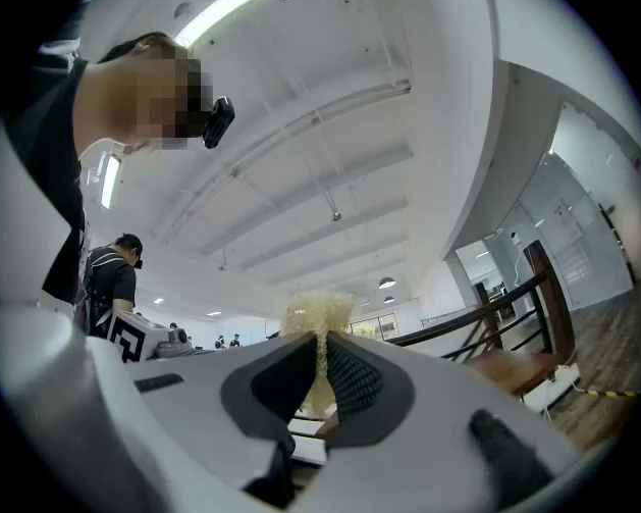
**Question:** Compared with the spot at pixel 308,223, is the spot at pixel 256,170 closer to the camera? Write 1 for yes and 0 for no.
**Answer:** 1

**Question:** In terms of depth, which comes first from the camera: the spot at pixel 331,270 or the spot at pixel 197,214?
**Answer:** The spot at pixel 197,214.

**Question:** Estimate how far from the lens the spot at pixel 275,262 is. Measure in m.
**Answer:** Around 5.40m.

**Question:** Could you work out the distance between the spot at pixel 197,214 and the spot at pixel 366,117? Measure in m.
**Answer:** Around 3.88m.

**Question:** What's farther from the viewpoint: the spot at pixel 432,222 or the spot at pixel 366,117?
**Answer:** The spot at pixel 432,222.

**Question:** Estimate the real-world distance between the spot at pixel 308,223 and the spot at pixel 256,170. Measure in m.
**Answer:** Around 1.90m.

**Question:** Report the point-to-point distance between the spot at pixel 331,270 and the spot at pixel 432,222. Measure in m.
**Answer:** Around 4.16m.

